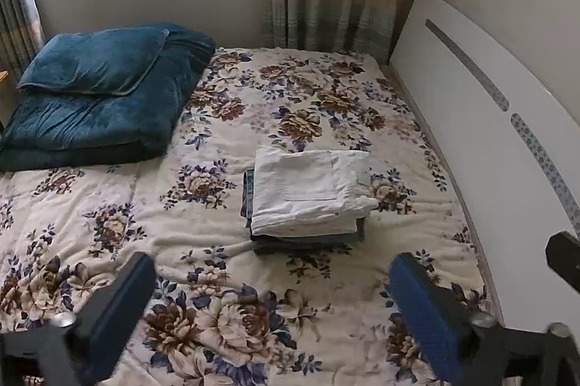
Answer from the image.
Operator: the folded white pants at (312, 190), width
Robot: 26.2 cm
Operator: Distance, the white headboard at (497, 136) to the floral bedspread at (218, 319)?
Robot: 87.9 cm
